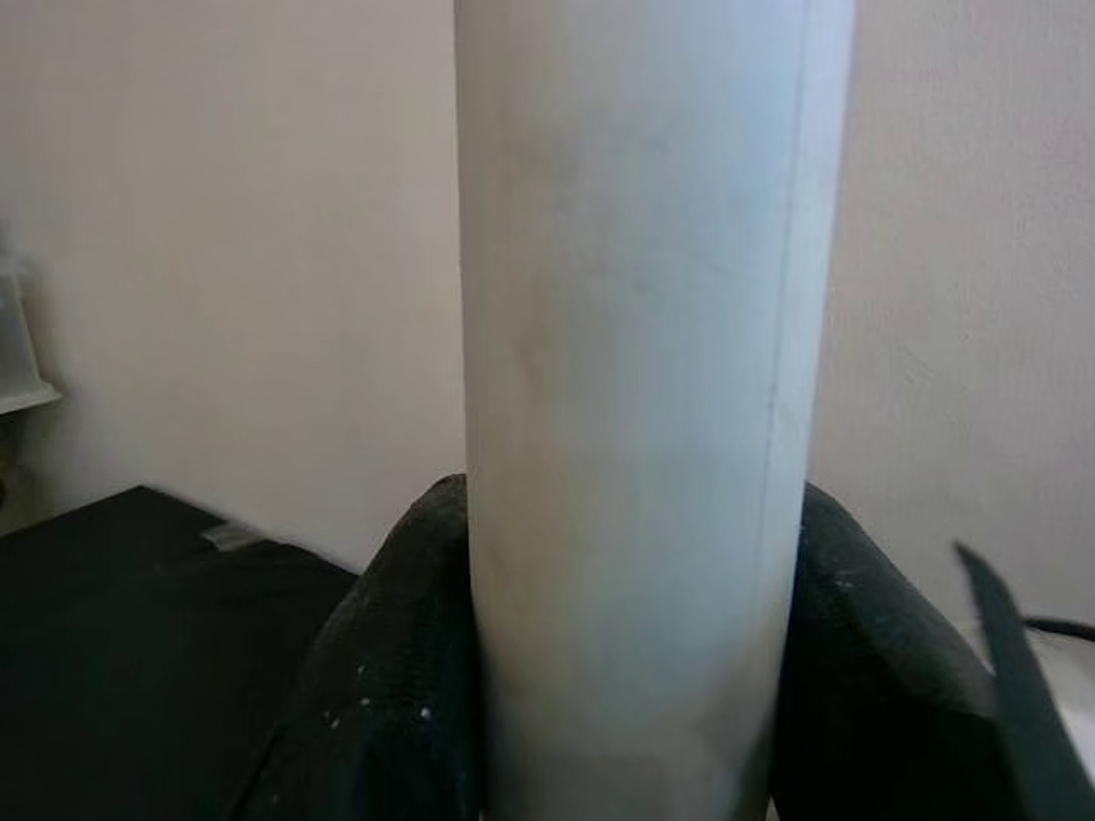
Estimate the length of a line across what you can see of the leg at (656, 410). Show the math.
Physical size ≈ 3.2 cm
Edge pixels: (466, 410), (811, 410)
Apparent size = 811 - 466 = 345 px
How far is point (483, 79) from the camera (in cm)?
5.8
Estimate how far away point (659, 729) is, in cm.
6.3
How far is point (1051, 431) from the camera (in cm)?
30.0
